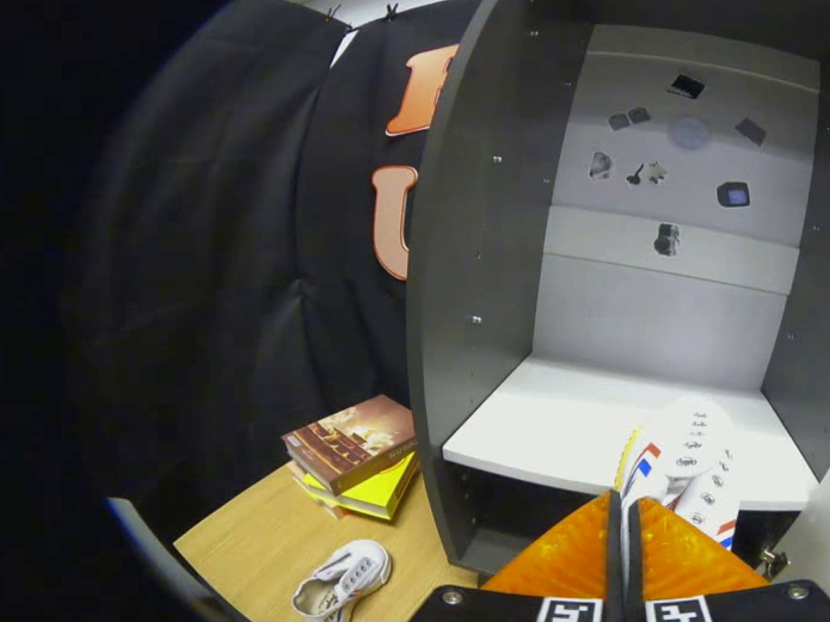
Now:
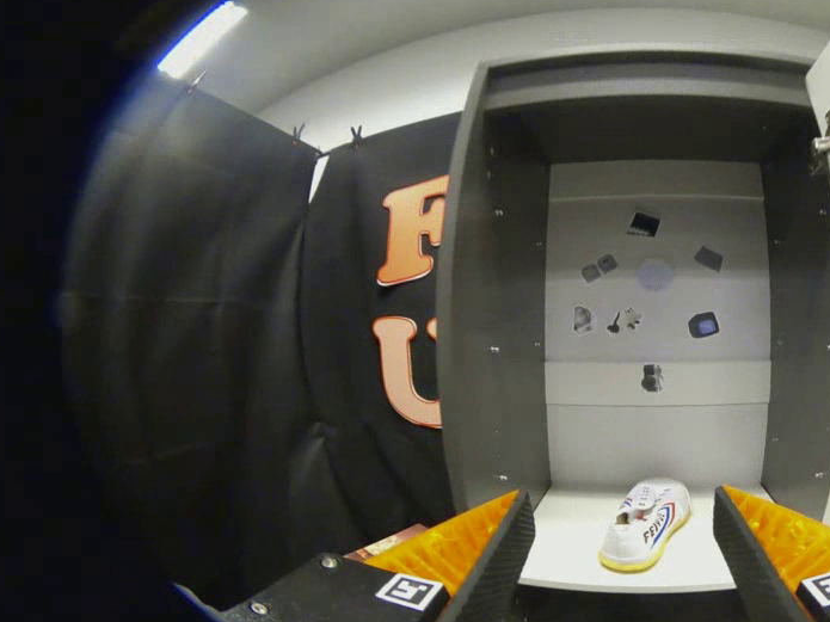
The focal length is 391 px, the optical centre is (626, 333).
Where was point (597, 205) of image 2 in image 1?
[638, 63]
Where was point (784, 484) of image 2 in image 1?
[793, 391]
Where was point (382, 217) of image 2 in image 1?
[403, 76]
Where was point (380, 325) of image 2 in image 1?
[380, 174]
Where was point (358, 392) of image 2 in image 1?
[346, 245]
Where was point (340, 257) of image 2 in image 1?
[351, 112]
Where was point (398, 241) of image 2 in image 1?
[414, 96]
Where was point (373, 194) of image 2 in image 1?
[397, 57]
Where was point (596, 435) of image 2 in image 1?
[592, 294]
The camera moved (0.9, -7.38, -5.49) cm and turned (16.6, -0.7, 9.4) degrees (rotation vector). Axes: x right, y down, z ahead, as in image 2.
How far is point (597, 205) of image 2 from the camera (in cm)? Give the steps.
Same point in image 1: (638, 63)
Lens distortion: too large to triangulate
Depth ~ 58.2 cm
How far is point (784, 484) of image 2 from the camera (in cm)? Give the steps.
Same point in image 1: (793, 391)
Lens distortion: too large to triangulate
Depth ~ 45.1 cm
